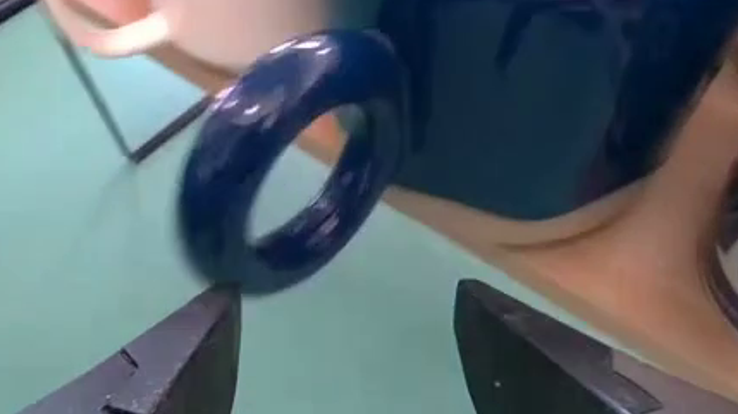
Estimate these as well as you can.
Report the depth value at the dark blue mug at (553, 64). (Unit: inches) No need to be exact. That's 4 inches.
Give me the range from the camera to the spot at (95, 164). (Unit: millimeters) Roughly 401 millimeters from the viewpoint.
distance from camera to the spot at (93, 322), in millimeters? Somewhere near 324 millimeters.
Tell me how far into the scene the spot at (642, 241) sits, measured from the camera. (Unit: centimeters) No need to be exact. I'd say 17 centimeters.
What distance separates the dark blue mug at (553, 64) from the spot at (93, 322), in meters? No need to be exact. Approximately 0.31 meters.
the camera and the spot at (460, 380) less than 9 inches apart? nope
